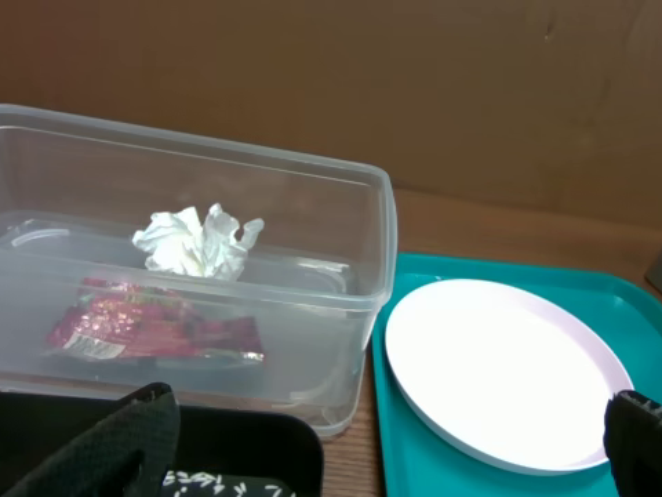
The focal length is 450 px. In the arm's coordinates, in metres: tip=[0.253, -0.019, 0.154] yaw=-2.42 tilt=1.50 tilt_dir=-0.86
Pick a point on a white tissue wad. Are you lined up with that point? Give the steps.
White tissue wad: pixel (192, 249)
Where the gripper would land if lowered vertically: below the image
Offset right in the image ≈ -0.127 m
Offset up in the image ≈ 0.216 m
Image right, in the arm's axes = (cos(yaw), sin(yaw)) = (cos(-2.42), sin(-2.42)) = (-0.751, -0.661)
Image up, in the arm's axes = (-sin(yaw), cos(yaw)) = (0.661, -0.751)
Move = offset right * image right + offset up * image up = -0.127 * (-0.751, -0.661) + 0.216 * (0.661, -0.751) = (0.238, -0.078) m
Goal = tip + move = (0.253, -0.019) + (0.238, -0.078) = (0.491, -0.097) m
Distance to move = sqrt(0.238^2 + (-0.078)^2) = 0.250 m
Lined up (within 0.02 m)? 0.250 >= 0.02, so no
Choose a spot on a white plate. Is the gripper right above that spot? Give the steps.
White plate: pixel (508, 373)
Where the gripper would land if lowered vertically: below the image
Offset right in the image ≈ 0.119 m
Offset up in the image ≈ 0.180 m
Image right, in the arm's axes = (cos(yaw), sin(yaw)) = (cos(-2.42), sin(-2.42)) = (-0.751, -0.661)
Image up, in the arm's axes = (-sin(yaw), cos(yaw)) = (0.661, -0.751)
Move = offset right * image right + offset up * image up = 0.119 * (-0.751, -0.661) + 0.180 * (0.661, -0.751) = (0.030, -0.214) m
Goal = tip + move = (0.253, -0.019) + (0.030, -0.214) = (0.283, -0.233) m
Distance to move = sqrt(0.030^2 + (-0.214)^2) = 0.216 m
Lined up (within 0.02 m)? 0.216 >= 0.02, so no
